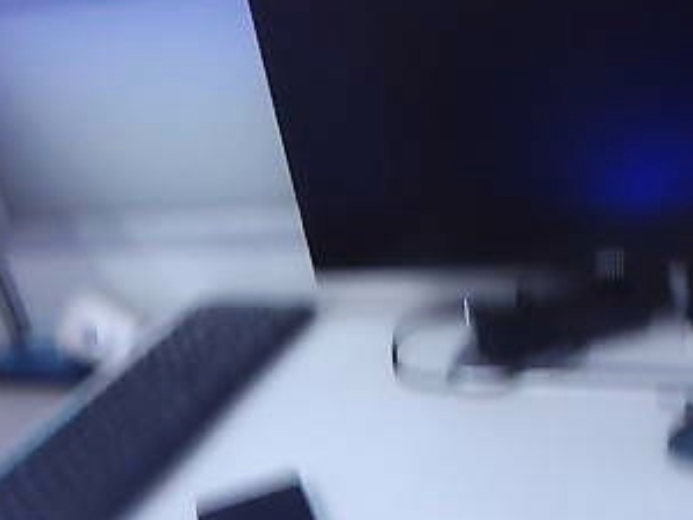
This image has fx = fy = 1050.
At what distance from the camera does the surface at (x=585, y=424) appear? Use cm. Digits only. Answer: 78.9
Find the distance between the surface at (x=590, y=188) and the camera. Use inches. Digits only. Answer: 31.9
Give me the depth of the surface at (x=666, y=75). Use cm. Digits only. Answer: 75.1
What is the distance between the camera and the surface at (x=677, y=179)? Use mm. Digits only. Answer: 780
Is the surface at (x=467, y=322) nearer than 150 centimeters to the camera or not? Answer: yes
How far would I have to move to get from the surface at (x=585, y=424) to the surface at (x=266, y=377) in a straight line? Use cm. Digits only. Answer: 31.5
